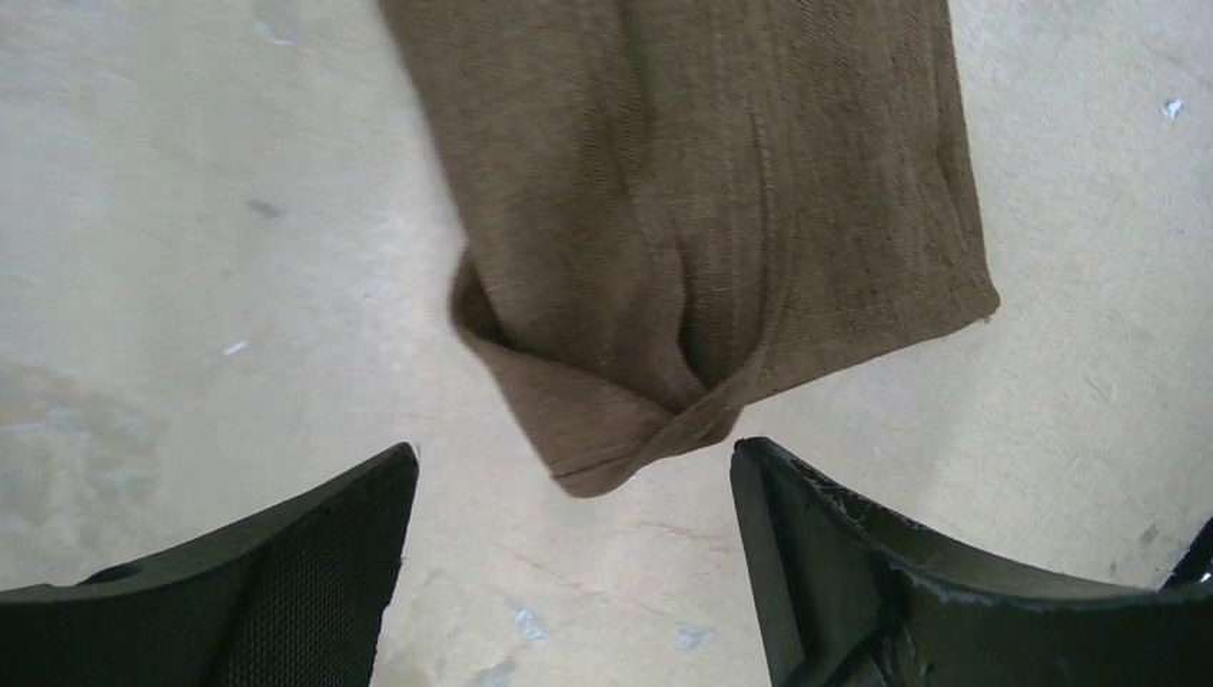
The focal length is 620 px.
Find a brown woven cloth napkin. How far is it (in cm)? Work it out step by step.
Pixel: (705, 149)
Edge pixels: (467, 251), (969, 164)
Size in the image = sqrt((969 - 467)^2 + (251 - 164)^2) = 509 px
Real size: about 15.8 cm
Distance from the camera = focal length * real size / size in the image = 620 * 15.8 / 509 = 19.2 cm
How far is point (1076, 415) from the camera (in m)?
0.23
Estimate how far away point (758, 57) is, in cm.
17.7
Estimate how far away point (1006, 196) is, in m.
0.20
